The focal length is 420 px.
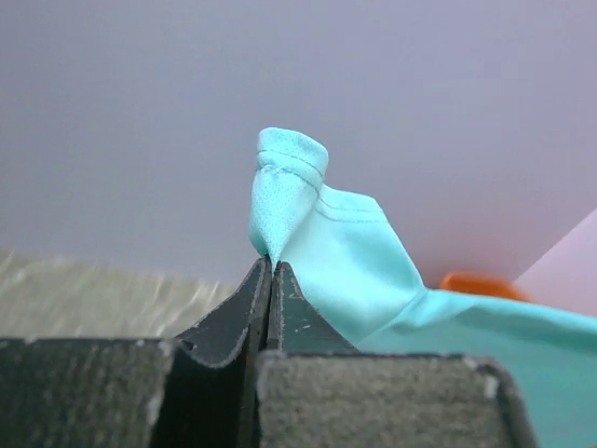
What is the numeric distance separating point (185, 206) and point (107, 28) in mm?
278

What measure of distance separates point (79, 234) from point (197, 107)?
11.43 inches

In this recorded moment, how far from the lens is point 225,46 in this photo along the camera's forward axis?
51.9 cm

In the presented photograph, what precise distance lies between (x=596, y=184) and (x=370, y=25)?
23.97 inches

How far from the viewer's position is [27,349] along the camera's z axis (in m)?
0.034

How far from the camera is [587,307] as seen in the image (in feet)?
2.824

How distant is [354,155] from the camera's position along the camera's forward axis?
67.1 centimetres

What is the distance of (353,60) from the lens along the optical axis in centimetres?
56.5

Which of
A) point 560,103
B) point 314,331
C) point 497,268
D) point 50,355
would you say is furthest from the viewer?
point 497,268

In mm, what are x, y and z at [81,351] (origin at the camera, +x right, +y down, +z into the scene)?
(-17, 10, 34)

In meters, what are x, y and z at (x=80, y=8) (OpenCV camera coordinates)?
(-0.243, -0.240, 0.459)

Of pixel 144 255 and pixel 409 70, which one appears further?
pixel 144 255

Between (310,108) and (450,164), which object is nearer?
(310,108)

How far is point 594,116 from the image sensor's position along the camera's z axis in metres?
0.720

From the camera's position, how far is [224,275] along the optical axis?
31.10 inches

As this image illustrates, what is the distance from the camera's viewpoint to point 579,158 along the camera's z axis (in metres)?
0.780

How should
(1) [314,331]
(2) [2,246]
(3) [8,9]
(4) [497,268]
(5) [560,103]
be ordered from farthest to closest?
(4) [497,268], (5) [560,103], (2) [2,246], (3) [8,9], (1) [314,331]

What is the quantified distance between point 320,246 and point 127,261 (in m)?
0.615

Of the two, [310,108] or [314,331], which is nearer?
[314,331]

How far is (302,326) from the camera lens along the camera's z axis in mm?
88

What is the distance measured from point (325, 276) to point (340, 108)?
47.1 centimetres

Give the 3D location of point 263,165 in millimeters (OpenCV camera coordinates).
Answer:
(-13, -22, 160)

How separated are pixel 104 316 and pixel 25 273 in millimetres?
134
